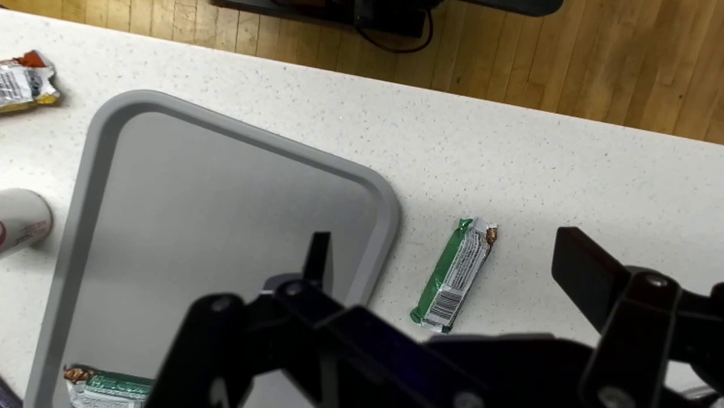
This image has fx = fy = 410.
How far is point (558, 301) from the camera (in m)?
0.47
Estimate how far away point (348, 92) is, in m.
0.40
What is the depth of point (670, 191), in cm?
45.5
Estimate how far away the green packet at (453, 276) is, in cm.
45.1
